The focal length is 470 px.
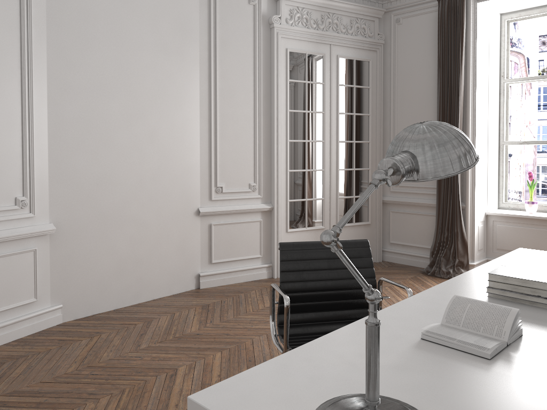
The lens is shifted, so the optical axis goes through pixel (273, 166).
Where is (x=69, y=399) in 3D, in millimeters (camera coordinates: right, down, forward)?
(-1137, 1294, 2629)

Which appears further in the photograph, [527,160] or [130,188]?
[527,160]

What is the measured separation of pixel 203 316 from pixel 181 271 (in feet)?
2.54

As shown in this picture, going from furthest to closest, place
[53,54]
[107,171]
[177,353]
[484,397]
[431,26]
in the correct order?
[431,26] > [107,171] > [53,54] > [177,353] > [484,397]

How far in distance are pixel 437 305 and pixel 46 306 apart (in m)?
3.08

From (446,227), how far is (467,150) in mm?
4549

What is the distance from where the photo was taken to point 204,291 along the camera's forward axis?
466cm

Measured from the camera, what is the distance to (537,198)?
25.9 feet

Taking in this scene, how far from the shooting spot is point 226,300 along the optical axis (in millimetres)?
4393

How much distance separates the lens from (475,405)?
1152mm

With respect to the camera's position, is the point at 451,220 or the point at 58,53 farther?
the point at 451,220

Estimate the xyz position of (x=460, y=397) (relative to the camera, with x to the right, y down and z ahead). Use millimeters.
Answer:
(470, 583, 1190)

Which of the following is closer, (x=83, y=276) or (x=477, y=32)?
(x=83, y=276)

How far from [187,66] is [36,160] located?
1686 millimetres

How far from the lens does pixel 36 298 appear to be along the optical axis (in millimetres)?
3608

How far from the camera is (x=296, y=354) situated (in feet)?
4.75

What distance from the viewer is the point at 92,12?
3.94 metres

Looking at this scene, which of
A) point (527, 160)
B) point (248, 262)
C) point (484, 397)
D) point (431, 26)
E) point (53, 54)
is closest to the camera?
point (484, 397)

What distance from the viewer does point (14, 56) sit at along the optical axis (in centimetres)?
345

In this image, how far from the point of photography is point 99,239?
4017 millimetres

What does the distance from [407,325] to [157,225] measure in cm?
315

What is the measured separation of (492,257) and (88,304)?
14.2 ft

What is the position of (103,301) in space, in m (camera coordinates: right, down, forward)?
(-1.46, 1.16, 4.06)
